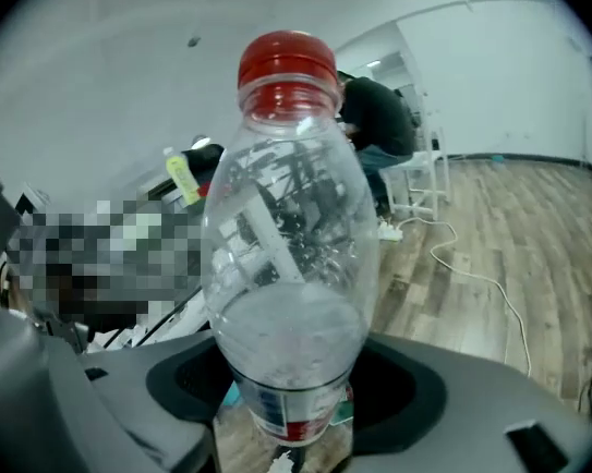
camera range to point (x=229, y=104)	3.28 m
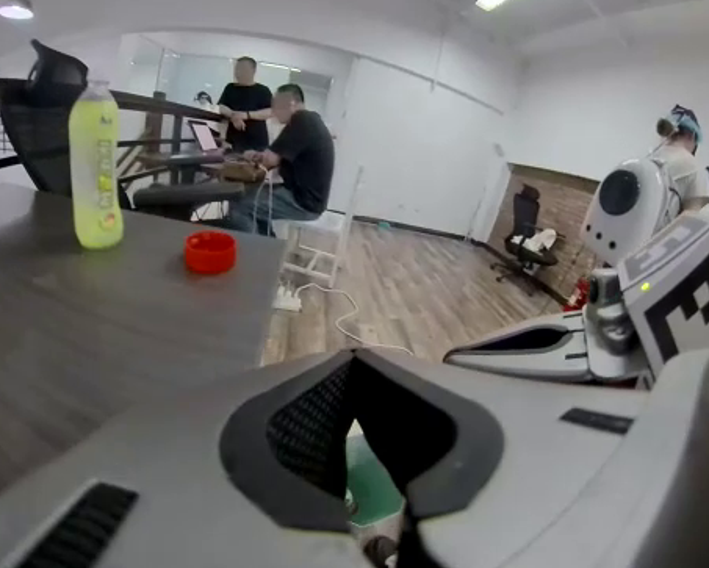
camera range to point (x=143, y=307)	0.17 m
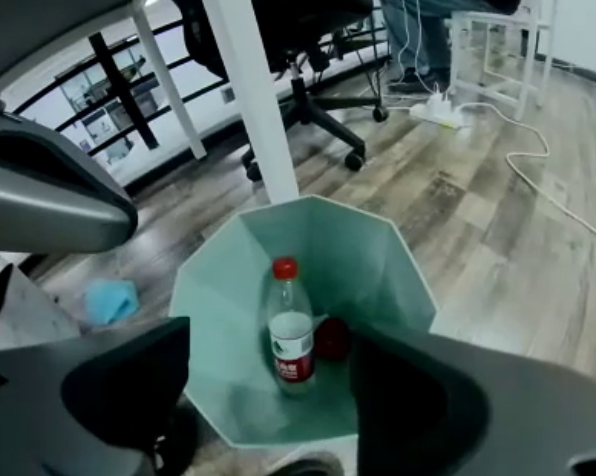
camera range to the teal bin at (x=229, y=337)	0.27 m
